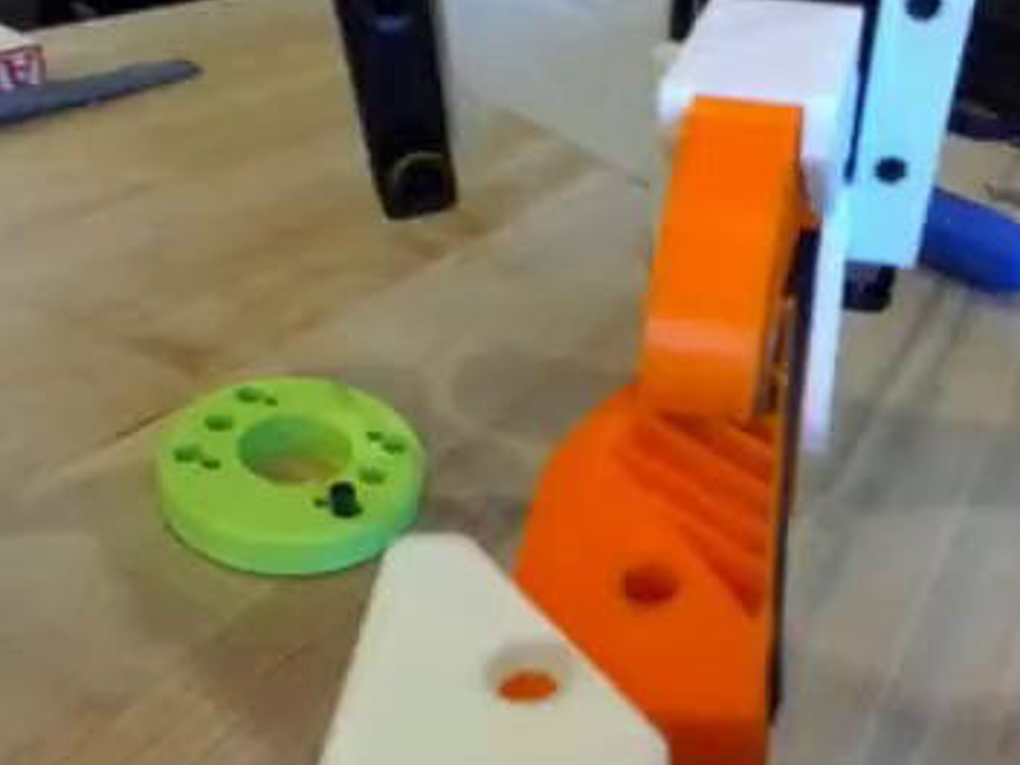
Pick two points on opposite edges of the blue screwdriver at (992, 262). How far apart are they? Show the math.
True size ~ 4.7 cm
Edge pixels: (980, 291), (1011, 219)
Size in the image = sqrt((1011 - 980)**2 + (291 - 219)**2) = 78 px
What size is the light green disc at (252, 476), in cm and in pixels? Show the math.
True size ~ 8.5 cm
Edge pixels: (157, 476), (421, 476)
Size in the image = 421 - 157 = 264 px
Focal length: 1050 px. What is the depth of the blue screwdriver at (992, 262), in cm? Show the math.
Depth = focal length * true size / size in the image = 1050 * 4.7 / 78 = 63.3 cm
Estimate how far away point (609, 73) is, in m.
0.274
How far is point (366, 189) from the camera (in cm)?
57.3
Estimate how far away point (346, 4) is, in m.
0.303
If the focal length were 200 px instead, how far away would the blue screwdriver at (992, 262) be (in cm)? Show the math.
Depth = focal length * true size / size in the image = 200 * 4.7 / 78 = 12.1 cm
